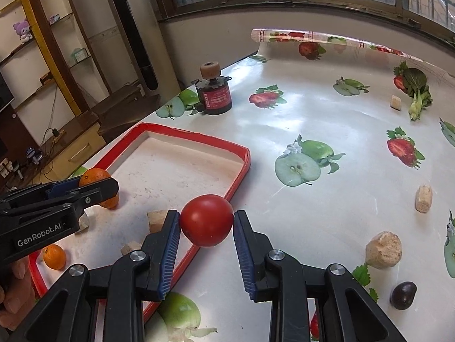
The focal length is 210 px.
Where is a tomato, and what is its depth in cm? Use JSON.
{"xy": [206, 222], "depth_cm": 10.9}
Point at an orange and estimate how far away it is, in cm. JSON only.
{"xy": [53, 254], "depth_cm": 19.4}
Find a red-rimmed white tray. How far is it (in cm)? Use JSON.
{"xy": [161, 166], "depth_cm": 29.7}
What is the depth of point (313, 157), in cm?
24.6
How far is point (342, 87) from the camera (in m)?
0.345
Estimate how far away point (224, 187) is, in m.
0.247
